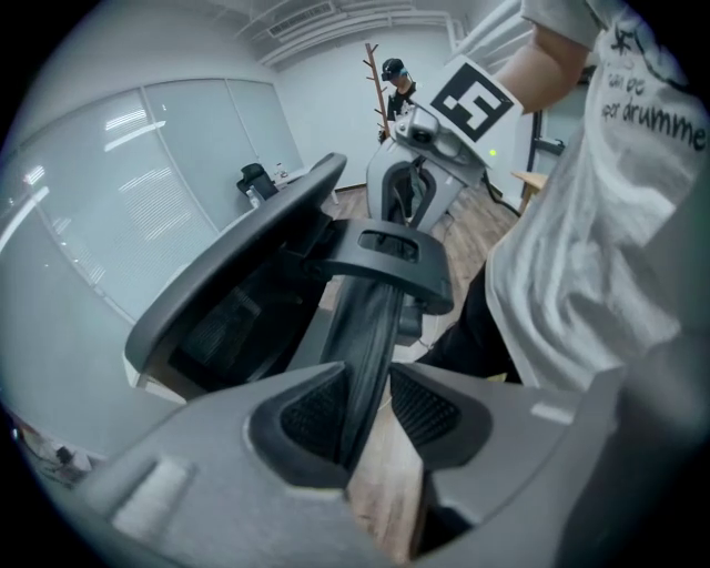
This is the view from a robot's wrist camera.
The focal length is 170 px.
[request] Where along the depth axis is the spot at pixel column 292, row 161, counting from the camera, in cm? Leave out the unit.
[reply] 265.6
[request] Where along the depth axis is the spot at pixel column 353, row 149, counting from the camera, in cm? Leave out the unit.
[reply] 280.0
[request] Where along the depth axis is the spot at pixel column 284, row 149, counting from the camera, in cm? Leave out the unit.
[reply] 239.1
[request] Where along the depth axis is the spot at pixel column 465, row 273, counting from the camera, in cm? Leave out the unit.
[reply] 144.3
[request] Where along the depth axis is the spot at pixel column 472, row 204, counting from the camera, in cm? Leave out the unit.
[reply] 225.3
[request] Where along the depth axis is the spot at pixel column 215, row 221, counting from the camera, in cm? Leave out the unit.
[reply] 148.0
